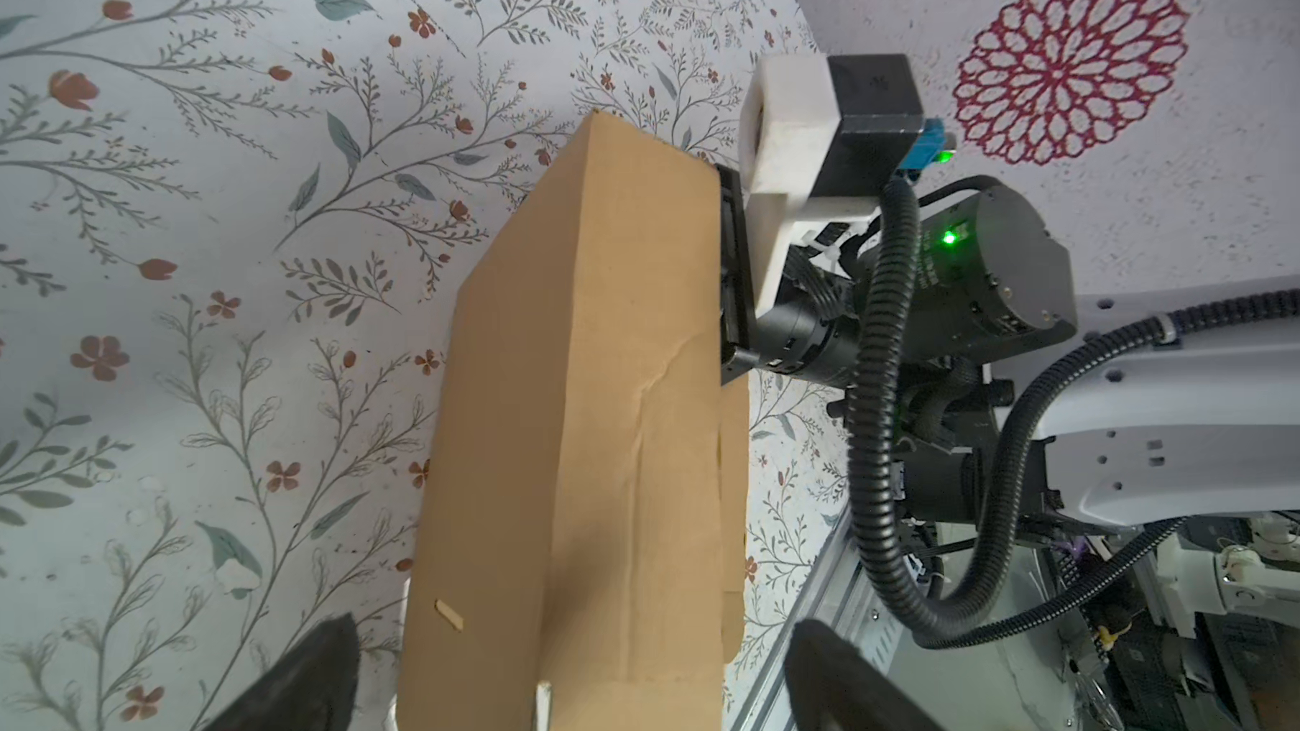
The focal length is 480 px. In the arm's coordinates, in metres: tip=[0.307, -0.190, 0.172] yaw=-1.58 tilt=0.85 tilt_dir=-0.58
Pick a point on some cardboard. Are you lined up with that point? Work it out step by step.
Cardboard: at (571, 562)
Going straight down, the gripper lands at: (541, 624)
Offset right in the image ≈ 0.008 m
Offset up in the image ≈ 0.011 m
Image right, in the arm's axes = (cos(yaw), sin(yaw)) = (cos(-1.58), sin(-1.58)) = (-0.009, -1.000)
Image up, in the arm's axes = (-sin(yaw), cos(yaw)) = (1.000, -0.009)
Move = offset right * image right + offset up * image up = 0.008 * (-0.009, -1.000) + 0.011 * (1.000, -0.009) = (0.011, -0.008) m
Target = tip + move = (0.307, -0.190) + (0.011, -0.008) = (0.318, -0.198) m
Length of the move = sqrt(0.011^2 + (-0.008)^2) = 0.014 m
Lined up (within 0.02 m)? 0.014 < 0.02, so yes
